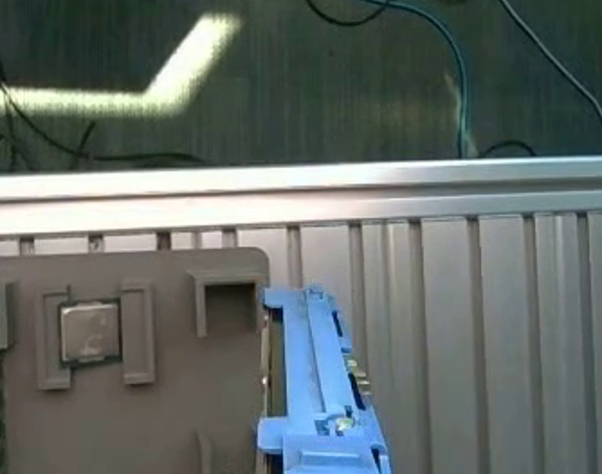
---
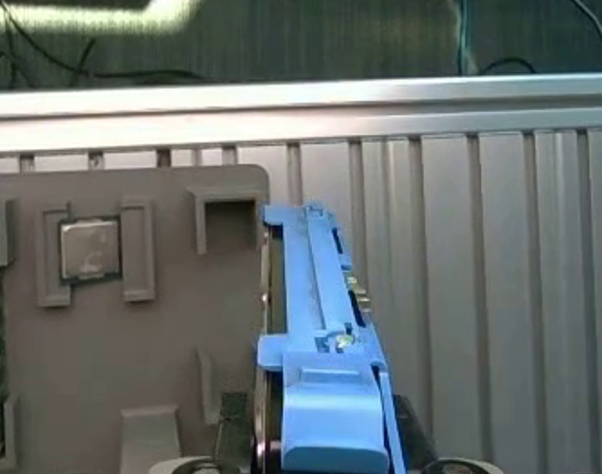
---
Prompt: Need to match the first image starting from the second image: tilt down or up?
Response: up

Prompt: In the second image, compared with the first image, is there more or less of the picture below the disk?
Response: more

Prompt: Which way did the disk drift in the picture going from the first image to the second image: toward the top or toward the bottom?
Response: toward the top

